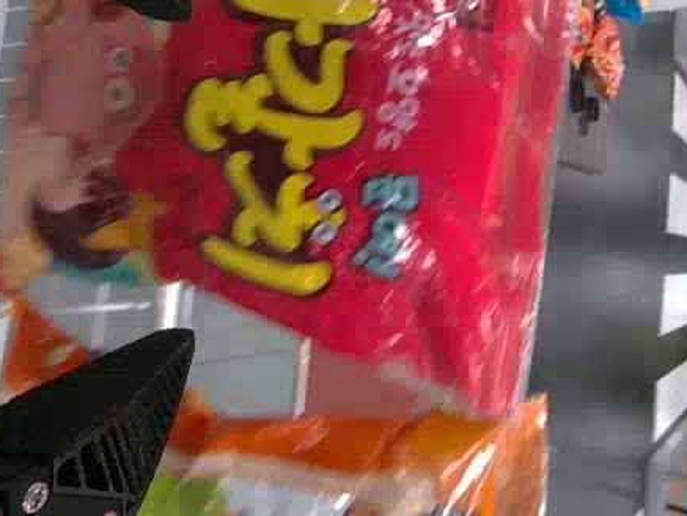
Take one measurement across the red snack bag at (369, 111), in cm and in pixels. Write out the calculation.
Real size ~ 18.0 cm
Endpoints: (42, 49), (550, 146)
Size in the image = sqrt((550 - 42)**2 + (146 - 49)**2) = 517 px
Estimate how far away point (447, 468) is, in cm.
18.9
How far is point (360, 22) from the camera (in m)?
0.188
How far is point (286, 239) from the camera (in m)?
0.186
